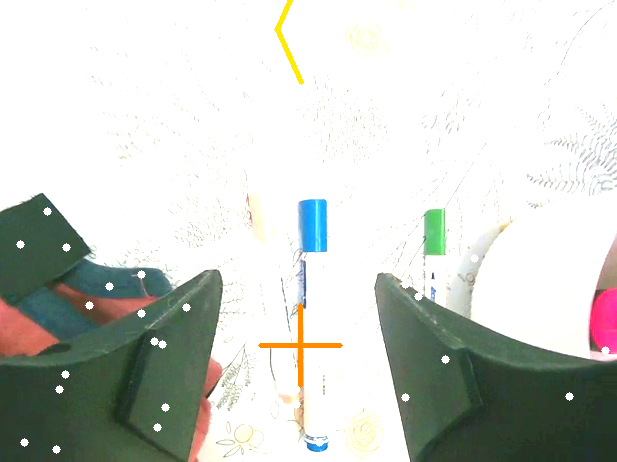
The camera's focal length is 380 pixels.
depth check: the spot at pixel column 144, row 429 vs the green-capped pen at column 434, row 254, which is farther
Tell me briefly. The green-capped pen at column 434, row 254 is deeper.
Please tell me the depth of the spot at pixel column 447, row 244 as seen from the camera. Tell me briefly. Looks like 25.2 centimetres.
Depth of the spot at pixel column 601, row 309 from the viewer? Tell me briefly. Somewhere near 15.8 centimetres.
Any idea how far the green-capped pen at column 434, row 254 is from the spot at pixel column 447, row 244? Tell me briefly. Straight line: 1.9 centimetres.
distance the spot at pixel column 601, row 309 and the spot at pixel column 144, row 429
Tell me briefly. Roughly 17.9 centimetres in a straight line.
